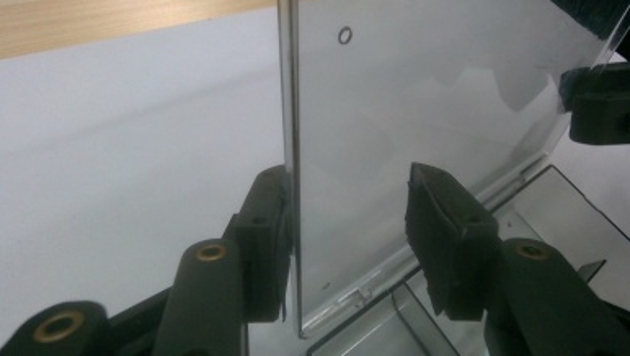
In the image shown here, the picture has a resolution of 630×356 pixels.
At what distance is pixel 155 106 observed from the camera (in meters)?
0.23

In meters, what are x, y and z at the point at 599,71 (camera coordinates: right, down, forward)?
(0.145, -0.054, 0.177)

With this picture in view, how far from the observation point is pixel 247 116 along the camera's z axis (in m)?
0.24

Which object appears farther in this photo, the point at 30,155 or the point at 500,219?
the point at 500,219

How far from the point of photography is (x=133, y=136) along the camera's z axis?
0.21 m

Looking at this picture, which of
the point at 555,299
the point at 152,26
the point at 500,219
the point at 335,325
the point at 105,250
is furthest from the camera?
the point at 152,26

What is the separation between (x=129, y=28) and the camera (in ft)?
0.94

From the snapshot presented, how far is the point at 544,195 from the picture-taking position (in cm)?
22.0

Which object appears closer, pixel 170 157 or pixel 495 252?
pixel 495 252

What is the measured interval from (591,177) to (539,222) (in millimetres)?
92

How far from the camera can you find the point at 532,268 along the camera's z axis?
0.07 meters

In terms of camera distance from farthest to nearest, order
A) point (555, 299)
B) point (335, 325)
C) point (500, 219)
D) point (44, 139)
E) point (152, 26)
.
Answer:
1. point (152, 26)
2. point (500, 219)
3. point (44, 139)
4. point (335, 325)
5. point (555, 299)

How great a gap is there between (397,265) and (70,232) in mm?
161

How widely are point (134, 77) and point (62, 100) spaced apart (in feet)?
0.14

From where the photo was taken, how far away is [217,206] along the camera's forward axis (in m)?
0.20

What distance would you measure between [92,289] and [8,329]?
3.2cm

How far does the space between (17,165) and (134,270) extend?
8.8 centimetres

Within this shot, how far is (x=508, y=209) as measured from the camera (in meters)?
0.24

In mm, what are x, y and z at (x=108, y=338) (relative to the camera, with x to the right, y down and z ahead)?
(-35, 28, 61)

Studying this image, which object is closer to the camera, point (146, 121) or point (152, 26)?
point (146, 121)

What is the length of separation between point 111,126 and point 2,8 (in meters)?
0.16

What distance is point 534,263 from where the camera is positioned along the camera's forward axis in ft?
0.22

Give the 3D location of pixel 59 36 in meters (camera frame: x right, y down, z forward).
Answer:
(-0.194, -0.107, 0.266)
